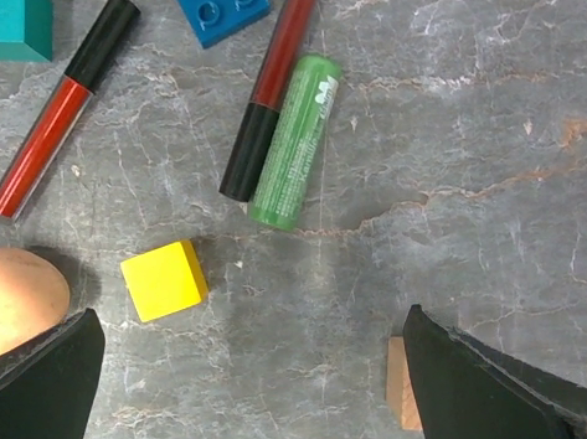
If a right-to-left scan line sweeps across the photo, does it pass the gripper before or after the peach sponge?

before

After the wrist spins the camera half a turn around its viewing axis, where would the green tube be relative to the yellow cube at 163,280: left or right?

left

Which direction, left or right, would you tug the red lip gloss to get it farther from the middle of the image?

left

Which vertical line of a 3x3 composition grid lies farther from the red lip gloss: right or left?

right

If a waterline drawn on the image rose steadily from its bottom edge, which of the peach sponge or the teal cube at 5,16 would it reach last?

the teal cube

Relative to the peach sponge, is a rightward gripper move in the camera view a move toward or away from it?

away from

